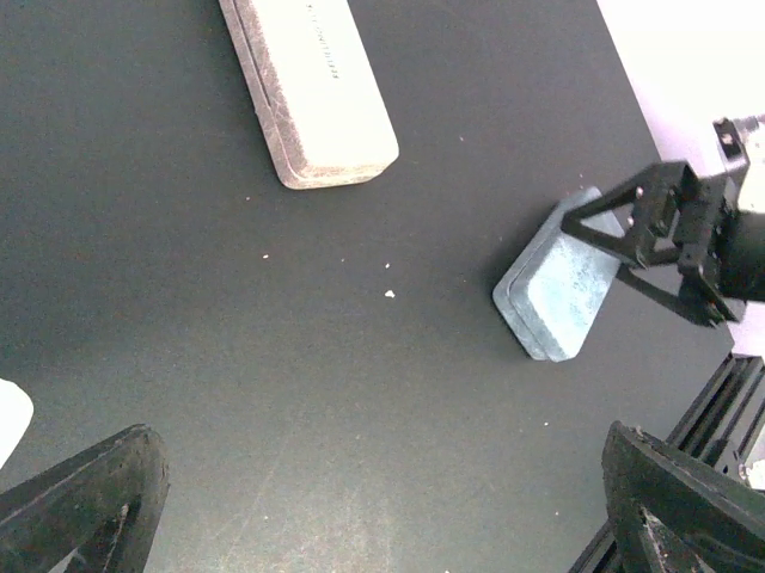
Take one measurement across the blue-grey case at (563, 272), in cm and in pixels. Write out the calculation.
Physical size ≈ 7.4 cm
Opposite edges: (527, 245), (603, 302)
Apparent size = √((603 - 527)² + (302 - 245)²) = 95 px
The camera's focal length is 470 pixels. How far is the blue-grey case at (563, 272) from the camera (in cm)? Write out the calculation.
Depth = focal length × physical size / apparent size = 470 × 7.4 / 95 = 36.6 cm
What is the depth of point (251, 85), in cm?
25.3
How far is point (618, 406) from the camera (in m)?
0.405
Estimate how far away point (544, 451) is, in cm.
33.4
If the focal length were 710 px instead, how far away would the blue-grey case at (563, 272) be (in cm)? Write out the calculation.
Depth = focal length × physical size / apparent size = 710 × 7.4 / 95 = 55.3 cm
